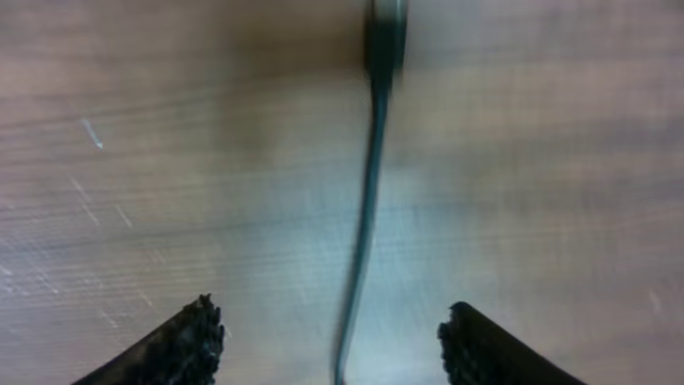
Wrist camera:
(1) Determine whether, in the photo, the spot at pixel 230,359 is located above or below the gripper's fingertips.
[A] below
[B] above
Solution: [A]
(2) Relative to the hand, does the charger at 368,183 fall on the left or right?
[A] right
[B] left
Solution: [A]
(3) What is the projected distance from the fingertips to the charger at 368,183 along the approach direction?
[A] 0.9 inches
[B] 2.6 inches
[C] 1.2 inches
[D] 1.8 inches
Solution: [D]
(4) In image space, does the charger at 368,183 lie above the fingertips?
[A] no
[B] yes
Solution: [B]
